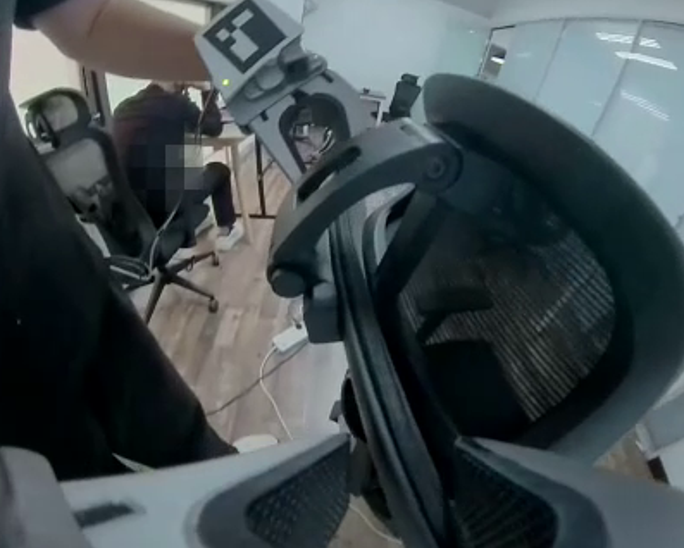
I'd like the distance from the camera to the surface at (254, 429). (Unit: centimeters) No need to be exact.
96 centimeters
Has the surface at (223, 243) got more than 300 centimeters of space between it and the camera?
no
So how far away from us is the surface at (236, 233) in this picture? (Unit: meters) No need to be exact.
1.82 meters
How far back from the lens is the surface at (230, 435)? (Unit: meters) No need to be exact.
0.94 meters
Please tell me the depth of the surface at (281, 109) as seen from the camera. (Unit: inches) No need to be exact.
10 inches
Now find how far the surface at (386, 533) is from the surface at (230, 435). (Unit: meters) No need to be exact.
0.71 meters
